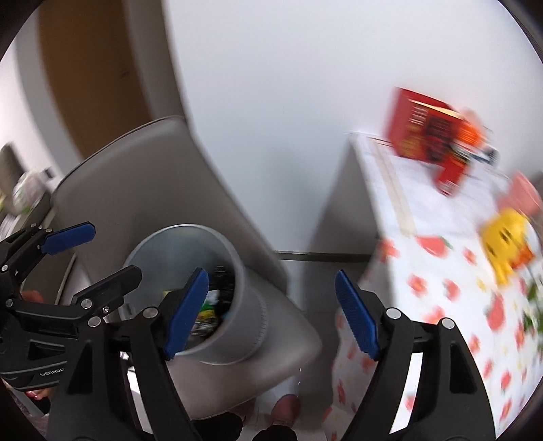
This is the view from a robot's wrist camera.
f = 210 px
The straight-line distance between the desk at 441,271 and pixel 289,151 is 51 cm.
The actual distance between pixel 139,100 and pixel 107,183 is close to 184 cm.
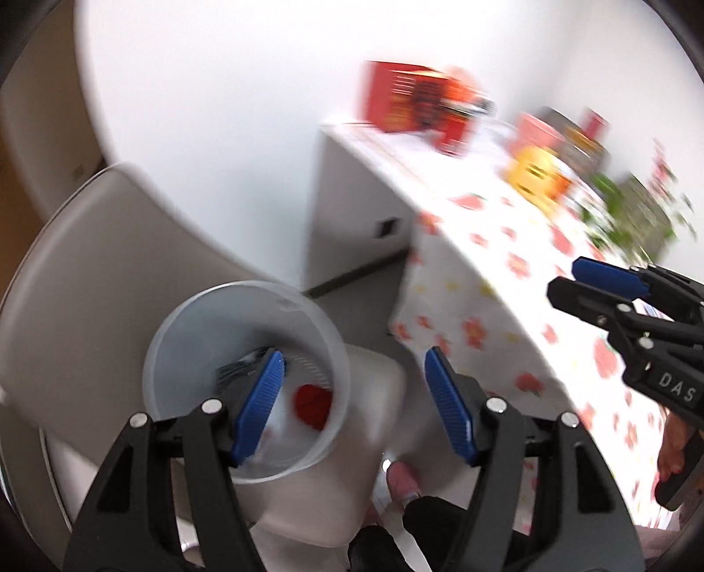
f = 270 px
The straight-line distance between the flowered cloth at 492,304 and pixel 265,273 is 73 cm.
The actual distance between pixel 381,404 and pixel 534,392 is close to 30 cm.
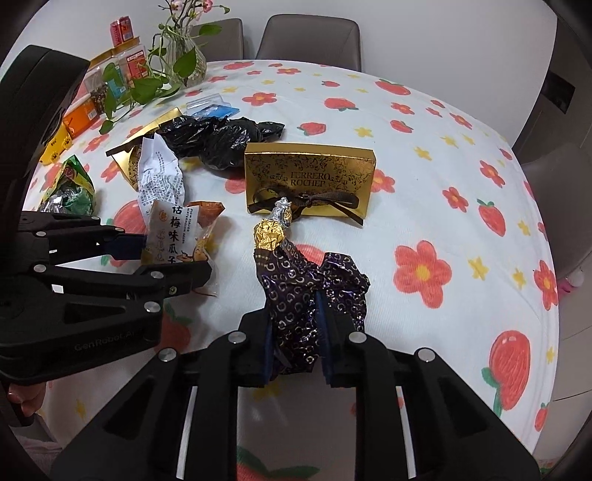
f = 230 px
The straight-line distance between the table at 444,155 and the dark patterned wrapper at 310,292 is 27 cm.
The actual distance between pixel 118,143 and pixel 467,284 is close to 50 cm.
